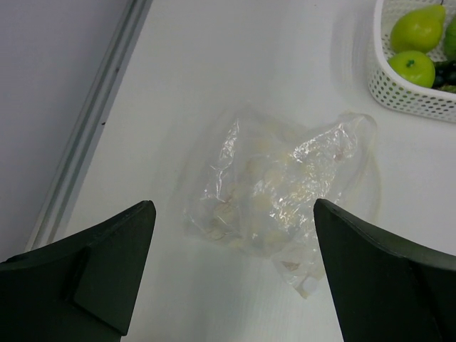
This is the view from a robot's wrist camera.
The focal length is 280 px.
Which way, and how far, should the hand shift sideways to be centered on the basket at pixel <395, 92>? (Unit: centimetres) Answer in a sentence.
To be in line with the basket at pixel <395, 92>, the fingertips should slide 24.3 cm to the right.
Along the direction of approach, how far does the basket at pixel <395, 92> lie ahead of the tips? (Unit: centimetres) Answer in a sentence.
Moving straight along its axis, the tool tip reaches the level of the basket at pixel <395, 92> after 28.0 cm.
